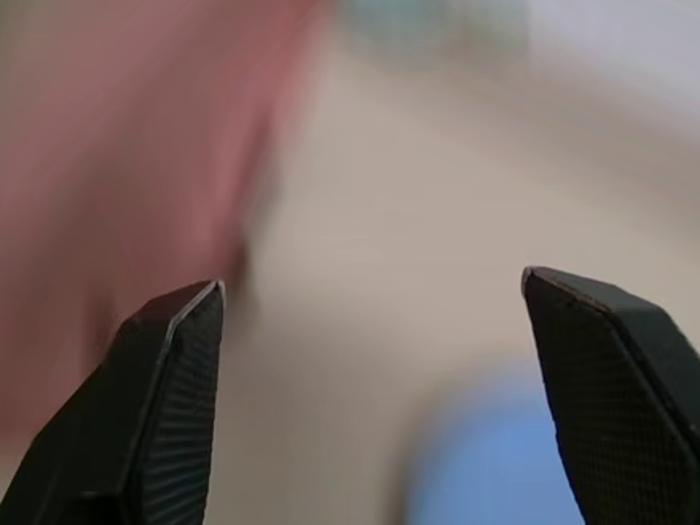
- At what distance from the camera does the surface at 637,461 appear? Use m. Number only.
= 0.071
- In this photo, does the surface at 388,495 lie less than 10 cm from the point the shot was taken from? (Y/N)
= N
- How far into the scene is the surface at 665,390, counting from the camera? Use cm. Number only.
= 6.7
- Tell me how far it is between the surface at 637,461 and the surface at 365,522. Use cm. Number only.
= 19.3
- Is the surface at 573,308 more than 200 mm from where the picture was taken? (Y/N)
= N
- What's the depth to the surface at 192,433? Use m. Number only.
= 0.077
